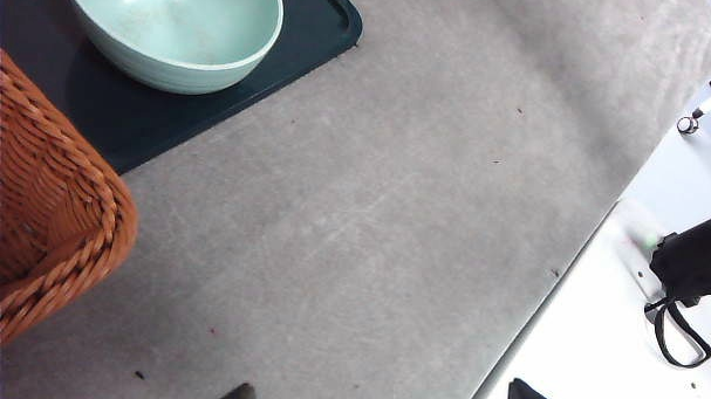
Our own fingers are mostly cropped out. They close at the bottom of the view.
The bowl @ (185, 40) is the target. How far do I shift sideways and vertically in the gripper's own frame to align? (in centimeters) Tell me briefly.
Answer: Go 13.4 cm left and 8.9 cm up.
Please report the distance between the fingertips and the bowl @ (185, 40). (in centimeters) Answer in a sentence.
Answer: The Euclidean distance from the gripper fingertips to the bowl is 32.8 cm.
